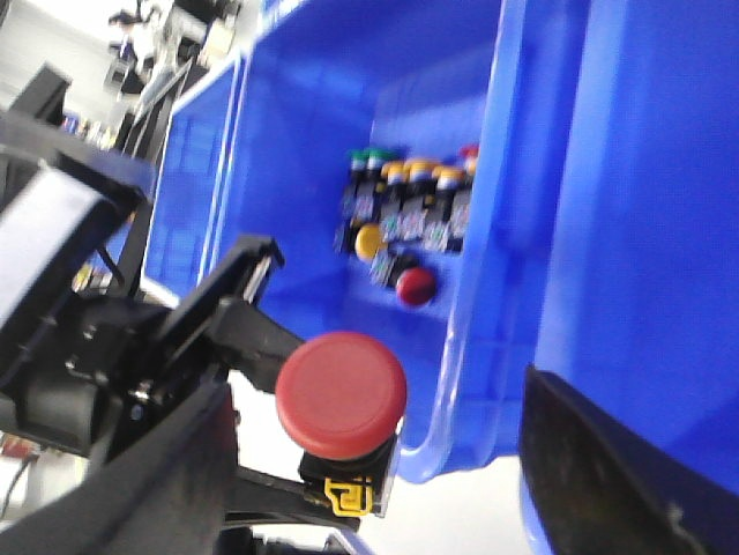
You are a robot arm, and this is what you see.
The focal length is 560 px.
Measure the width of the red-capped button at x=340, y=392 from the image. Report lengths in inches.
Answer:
around 1.5 in
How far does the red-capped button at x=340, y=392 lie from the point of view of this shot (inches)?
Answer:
around 6.8 in
